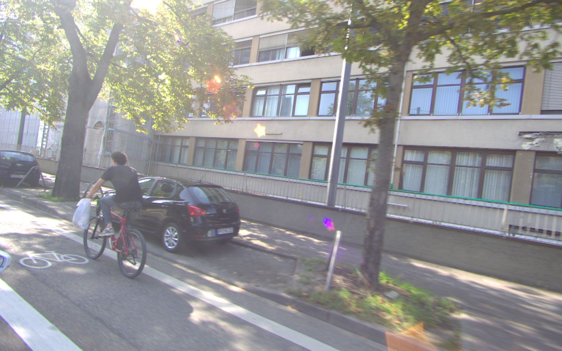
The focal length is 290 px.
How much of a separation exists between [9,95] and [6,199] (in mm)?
15322

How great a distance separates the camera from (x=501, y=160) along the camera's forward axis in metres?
14.5

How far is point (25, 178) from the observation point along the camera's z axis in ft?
38.0

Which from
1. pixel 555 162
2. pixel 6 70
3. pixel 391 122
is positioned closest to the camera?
pixel 391 122

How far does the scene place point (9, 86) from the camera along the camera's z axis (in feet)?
59.5

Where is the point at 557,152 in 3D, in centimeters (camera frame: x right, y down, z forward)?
(1261, -136, 1325)

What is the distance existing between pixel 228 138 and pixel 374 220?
2066 centimetres

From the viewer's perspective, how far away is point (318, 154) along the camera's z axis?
65.3 ft

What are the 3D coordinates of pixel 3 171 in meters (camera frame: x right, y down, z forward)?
(-11.47, -0.46, 11.89)

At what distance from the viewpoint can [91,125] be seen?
86.0 ft

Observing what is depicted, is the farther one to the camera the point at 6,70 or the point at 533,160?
the point at 6,70

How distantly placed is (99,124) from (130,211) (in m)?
29.8

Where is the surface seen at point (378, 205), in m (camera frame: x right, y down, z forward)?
(1.48, 0.32, 4.42)

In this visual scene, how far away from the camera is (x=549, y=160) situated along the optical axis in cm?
1361

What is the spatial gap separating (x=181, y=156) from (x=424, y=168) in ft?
68.1

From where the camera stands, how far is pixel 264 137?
21677 mm

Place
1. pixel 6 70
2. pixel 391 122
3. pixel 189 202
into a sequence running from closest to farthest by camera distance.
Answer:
pixel 391 122 → pixel 189 202 → pixel 6 70

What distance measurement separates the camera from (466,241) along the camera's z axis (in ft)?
23.3

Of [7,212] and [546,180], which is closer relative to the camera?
[7,212]

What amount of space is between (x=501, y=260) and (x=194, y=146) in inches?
933

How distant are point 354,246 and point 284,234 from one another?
6.94 feet

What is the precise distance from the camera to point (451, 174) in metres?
15.4

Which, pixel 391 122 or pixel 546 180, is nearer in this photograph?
pixel 391 122
